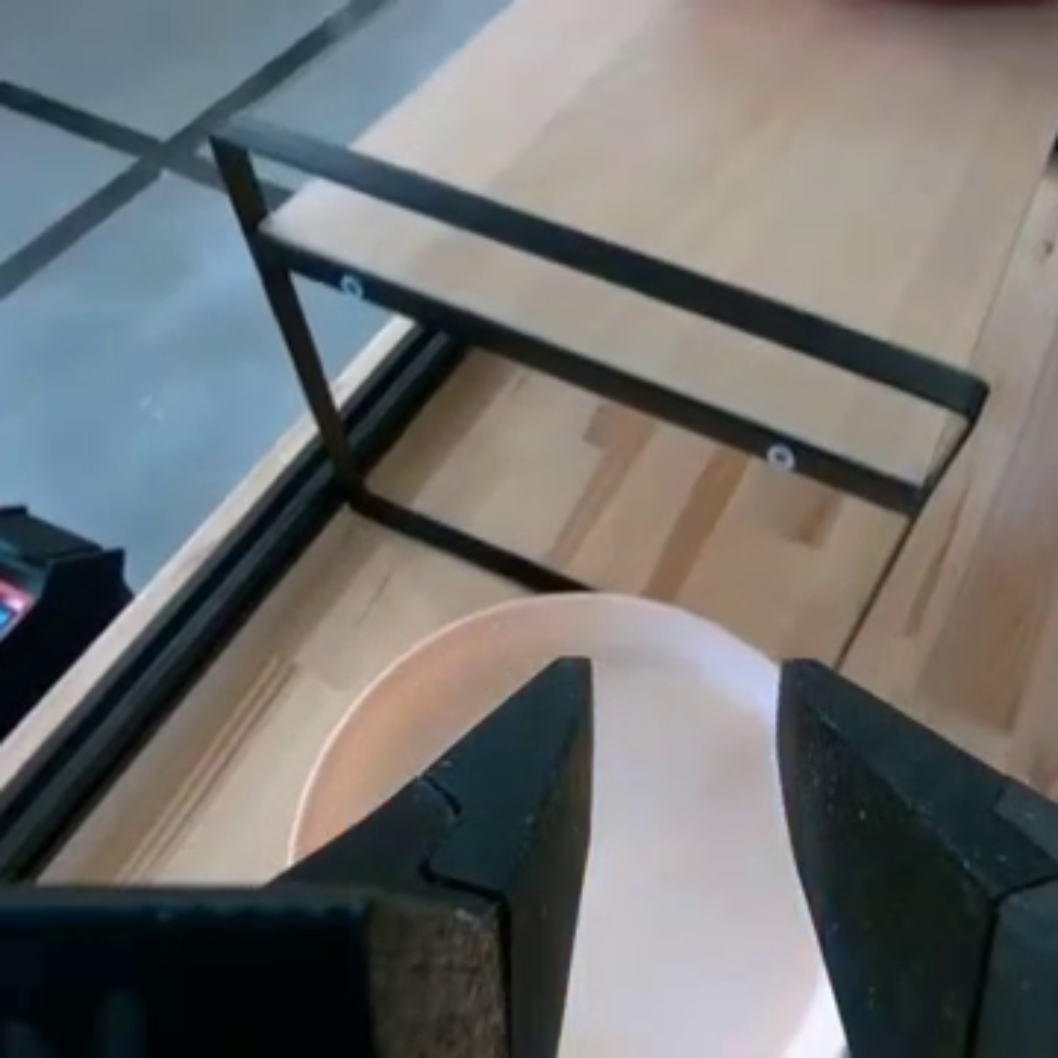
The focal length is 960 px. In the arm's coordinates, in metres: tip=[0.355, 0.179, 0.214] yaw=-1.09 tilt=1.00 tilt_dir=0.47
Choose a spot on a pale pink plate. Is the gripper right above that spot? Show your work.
Pale pink plate: pixel (680, 794)
Spot straight below the gripper: (642, 1047)
Error right in the picture ≈ 0.015 m
Error up in the picture ≈ 0.078 m
Picture right, in the arm's axes = (cos(yaw), sin(yaw)) = (cos(-1.09), sin(-1.09)) = (0.462, -0.887)
Picture up, in the arm's axes = (-sin(yaw), cos(yaw)) = (0.887, 0.462)
Move = error right · picture right + error up · picture up = 0.015 · (0.462, -0.887) + 0.078 · (0.887, 0.462) = (0.076, 0.023) m
Goal = tip + move = (0.355, 0.179) + (0.076, 0.023) = (0.431, 0.202) m
Distance to move = √(0.076² + 0.023²) = 0.079 m
Lined up (within 0.02 m)? 0.079 ≥ 0.02, so no
